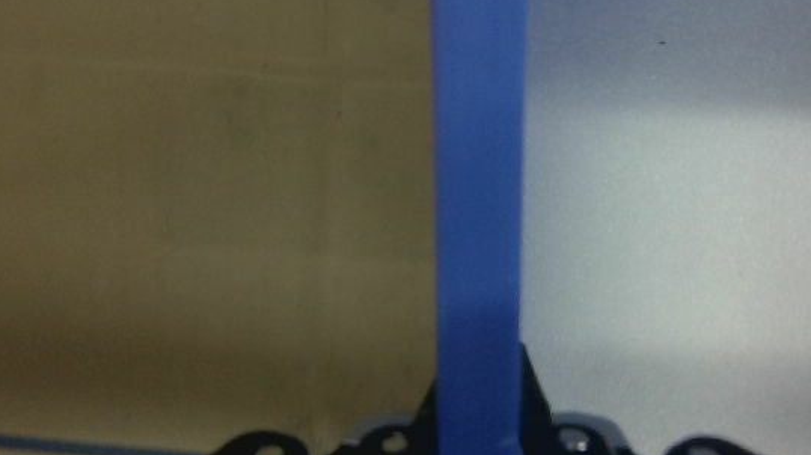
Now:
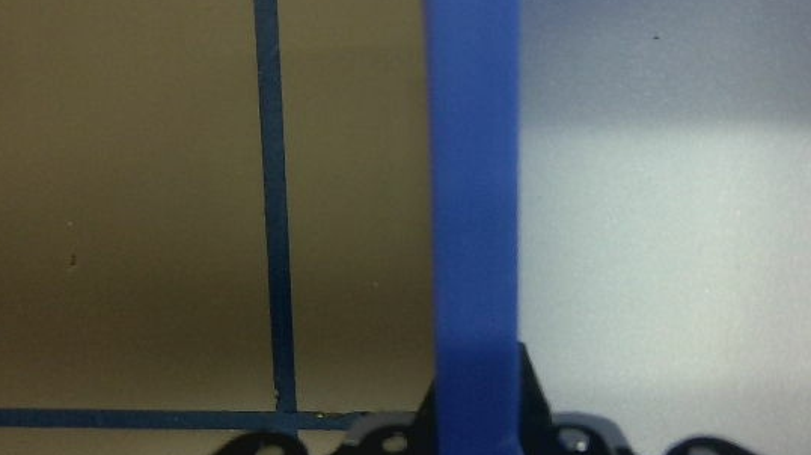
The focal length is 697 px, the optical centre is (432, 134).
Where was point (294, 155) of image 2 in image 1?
out of view
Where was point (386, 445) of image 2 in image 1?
on the gripper
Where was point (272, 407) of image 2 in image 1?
out of view
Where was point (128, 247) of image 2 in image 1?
out of view
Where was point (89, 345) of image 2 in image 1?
out of view
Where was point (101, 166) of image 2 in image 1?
out of view
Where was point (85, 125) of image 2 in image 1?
out of view
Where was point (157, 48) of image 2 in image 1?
out of view
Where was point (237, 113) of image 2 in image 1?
out of view
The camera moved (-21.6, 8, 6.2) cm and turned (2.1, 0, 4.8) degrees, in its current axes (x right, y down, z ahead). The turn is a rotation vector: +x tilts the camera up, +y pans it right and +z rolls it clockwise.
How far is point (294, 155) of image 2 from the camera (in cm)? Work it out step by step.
In image 1: out of view, so can't triangulate
Estimated depth: about 31.6 cm
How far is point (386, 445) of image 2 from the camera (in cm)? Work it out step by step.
In image 1: it moves with the camera, so can't triangulate
Estimated depth: about 10.7 cm
